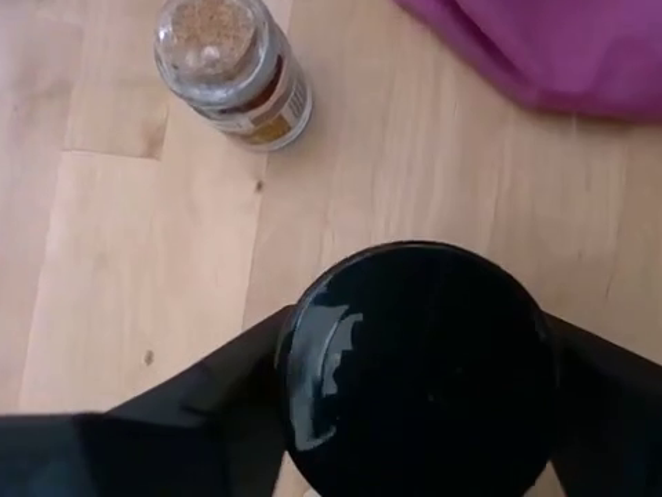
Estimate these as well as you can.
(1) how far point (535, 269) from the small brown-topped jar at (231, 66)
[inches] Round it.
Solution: 5 inches
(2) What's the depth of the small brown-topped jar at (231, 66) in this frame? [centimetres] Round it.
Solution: 13 centimetres
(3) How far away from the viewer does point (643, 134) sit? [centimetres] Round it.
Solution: 17 centimetres
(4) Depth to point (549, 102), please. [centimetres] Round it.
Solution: 16 centimetres
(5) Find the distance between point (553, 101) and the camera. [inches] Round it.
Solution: 6 inches
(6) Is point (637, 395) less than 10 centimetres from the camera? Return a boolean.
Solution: true
